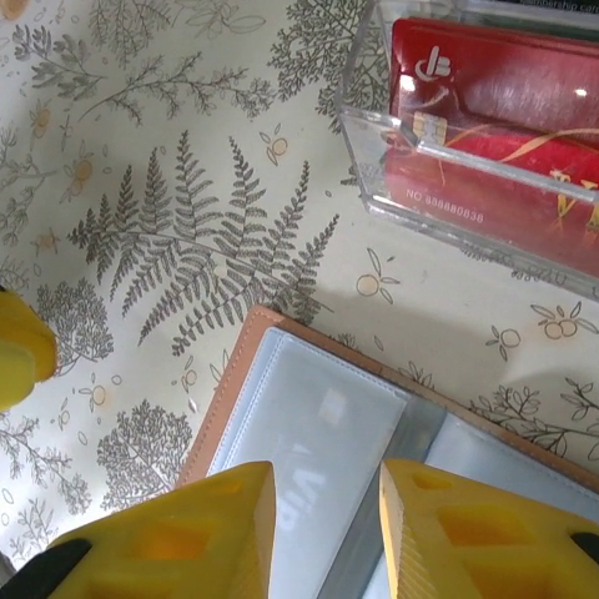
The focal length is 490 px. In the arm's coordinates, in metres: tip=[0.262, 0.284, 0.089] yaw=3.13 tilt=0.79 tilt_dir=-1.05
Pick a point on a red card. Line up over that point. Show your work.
Red card: pixel (597, 117)
Where the gripper would land: (422, 453)
Offset right in the picture ≈ 0.056 m
Offset up in the picture ≈ 0.081 m
Picture right, in the arm's axes = (cos(yaw), sin(yaw)) = (cos(3.13), sin(3.13)) = (-1.000, 0.012)
Picture up, in the arm's axes = (-sin(yaw), cos(yaw)) = (-0.012, -1.000)
Move = offset right × picture right + offset up × picture up = 0.056 × (-1.000, 0.012) + 0.081 × (-0.012, -1.000) = (-0.057, -0.080) m
Goal = tip + move = (0.262, 0.284) + (-0.057, -0.080) = (0.205, 0.204) m
Length of the move = √((-0.057)² + (-0.080)²) = 0.098 m
Lined up before moving (within 0.02 m)? 0.098 ≥ 0.02, so no
